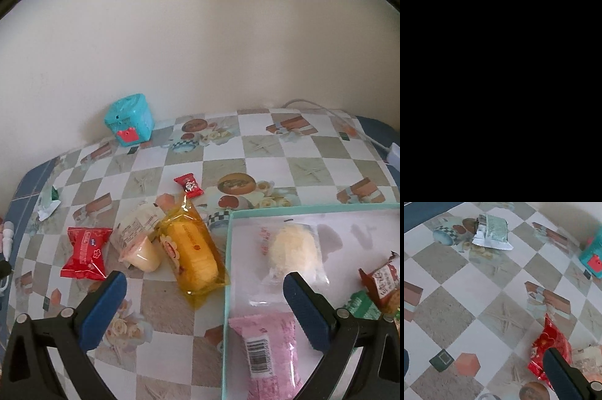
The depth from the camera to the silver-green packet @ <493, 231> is 275 millimeters.
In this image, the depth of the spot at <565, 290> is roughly 315 millimeters.
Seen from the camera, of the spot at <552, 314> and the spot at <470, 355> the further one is the spot at <552, 314>.
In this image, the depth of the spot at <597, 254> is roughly 329 millimeters.
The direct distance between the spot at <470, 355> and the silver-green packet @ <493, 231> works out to 192 millimeters.
